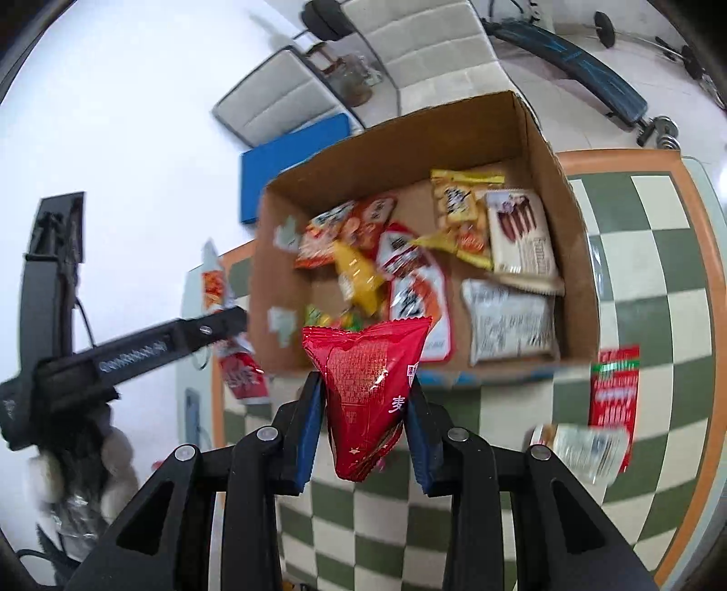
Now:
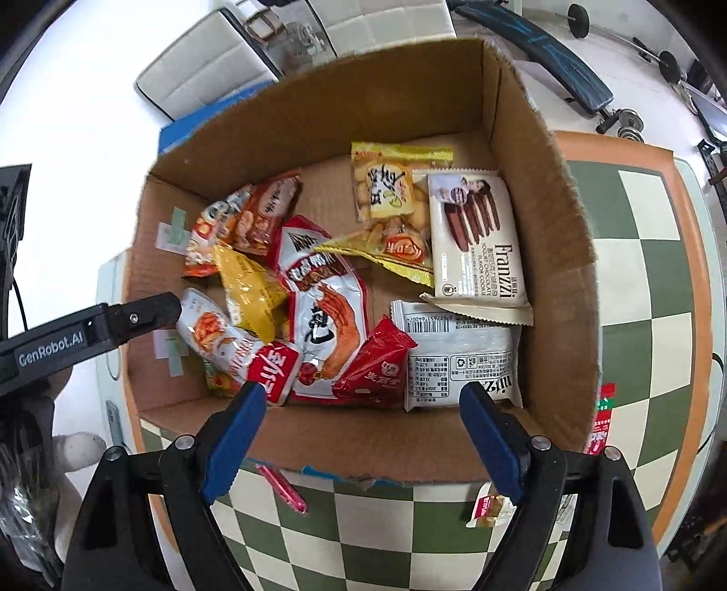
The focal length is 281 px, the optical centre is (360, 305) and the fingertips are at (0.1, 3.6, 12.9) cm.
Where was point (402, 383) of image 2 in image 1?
[471, 340]
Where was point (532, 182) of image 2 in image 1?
[553, 195]
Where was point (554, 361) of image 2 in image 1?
[577, 319]
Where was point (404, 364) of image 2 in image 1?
[472, 326]
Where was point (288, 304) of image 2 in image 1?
[386, 289]
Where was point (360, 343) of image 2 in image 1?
[442, 314]
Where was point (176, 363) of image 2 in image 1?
[284, 337]
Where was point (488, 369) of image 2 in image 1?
[532, 326]
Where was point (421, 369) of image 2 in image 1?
[484, 329]
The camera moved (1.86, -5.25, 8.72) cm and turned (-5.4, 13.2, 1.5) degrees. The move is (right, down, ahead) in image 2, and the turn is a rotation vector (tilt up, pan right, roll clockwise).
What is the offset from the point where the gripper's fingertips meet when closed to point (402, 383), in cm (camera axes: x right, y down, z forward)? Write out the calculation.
In image 1: (471, 340)
Lens distortion: small
Corrected for the turn = (471, 340) rotated by (5.4, -13.2, -1.5) degrees = (401, 310)
Shift in y = 310 - 383 = -73 px
Pixels from centre = 310 - 305 = 5 px
Depth = (focal length · move down - pixels from centre · move ahead) / shift = (281 · (-5.25) - 5 · 8.72) / (-73) = (-1475.25 - 43.6) / (-73) = -1518.85 / (-73) = 20.8 cm
Right of the camera ≈ 3.2 cm
Down from the camera ≈ 6.0 cm
From the fingertips = (right, down, depth) - fingertips = (3.2, 6.0, 20.8) - (0.1, 3.6, 12.9) = (3.1, 2.4, 7.9) cm
Would closing now pinch that exact spot? no
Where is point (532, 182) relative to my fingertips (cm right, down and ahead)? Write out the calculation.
In image 1: (553, 195)
Lens distortion: too large to triangulate
Depth ≈ 14.6 cm
Right of the camera ≈ 11.2 cm
Down from the camera ≈ -8.0 cm
From the fingertips = (right, down, depth) - fingertips = (11.2, -8.0, 14.6) - (0.1, 3.6, 12.9) = (11.1, -11.6, 1.7) cm
Would closing now pinch that exact spot? no
